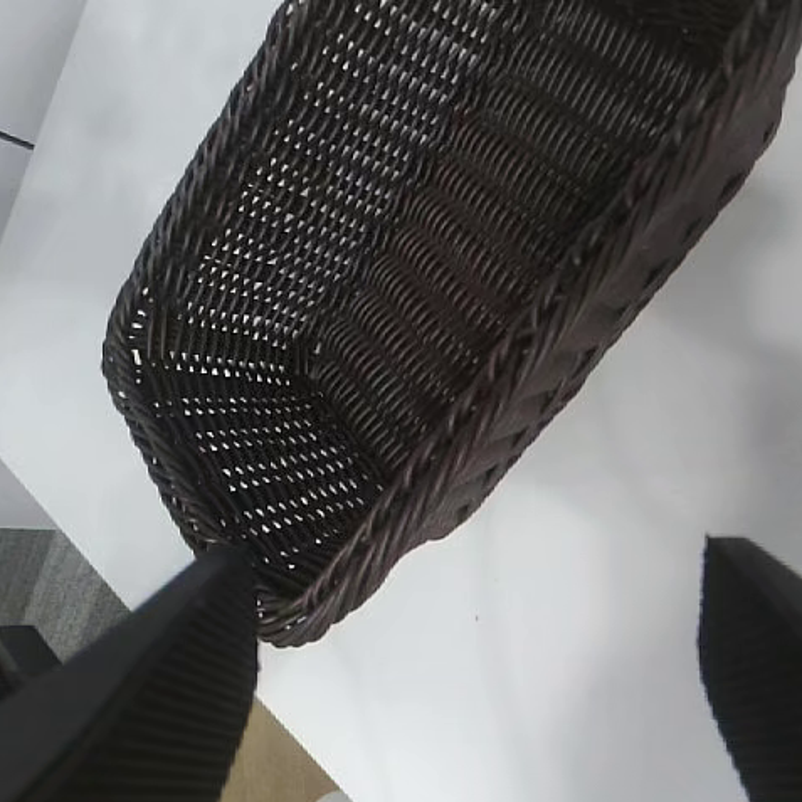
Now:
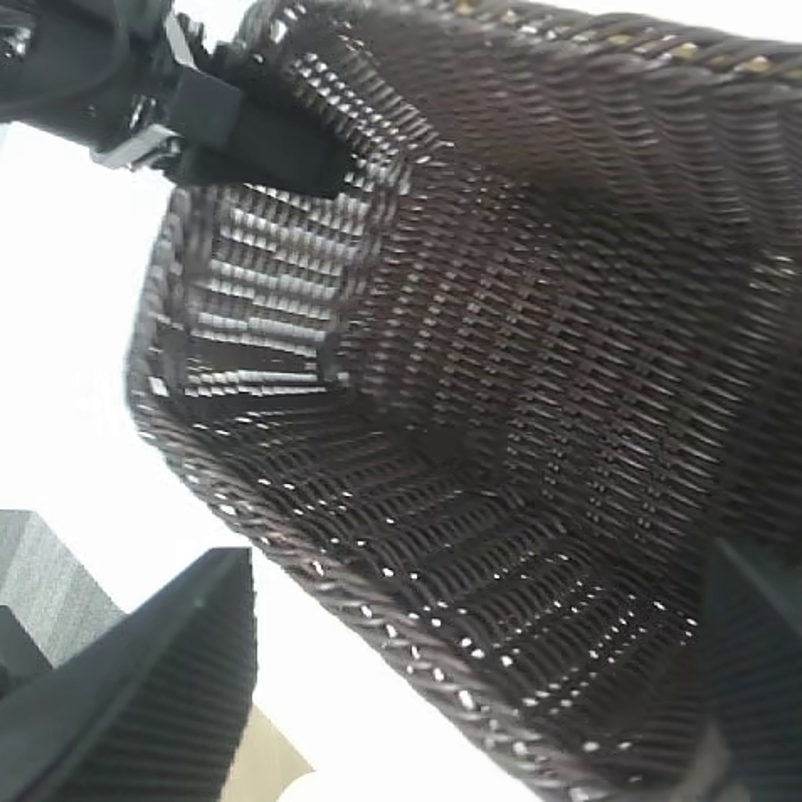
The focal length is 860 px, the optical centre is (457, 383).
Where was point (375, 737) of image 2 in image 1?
[399, 752]
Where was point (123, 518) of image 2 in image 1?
[148, 537]
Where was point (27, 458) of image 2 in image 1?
[53, 478]
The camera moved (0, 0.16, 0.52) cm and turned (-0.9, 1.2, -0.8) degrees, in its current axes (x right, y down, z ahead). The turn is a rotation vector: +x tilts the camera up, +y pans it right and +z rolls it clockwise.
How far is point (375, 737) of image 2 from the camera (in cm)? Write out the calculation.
Match in image 1: (399, 752)
Lens distortion: small
With the camera's turn undone = (399, 752) rotated by (0.9, -1.2, 0.8) degrees = (376, 736)
Shift in x = 376 − 375 = 1 px, too small to triangulate
Estimated depth ≈ 39.9 cm
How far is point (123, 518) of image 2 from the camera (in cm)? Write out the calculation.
Match in image 1: (148, 537)
Lens distortion: small
With the camera's turn undone = (148, 537) rotated by (0.9, -1.2, 0.8) degrees = (126, 520)
Shift in x = 126 − 123 = 3 px, too small to triangulate
Estimated depth ≈ 53.0 cm
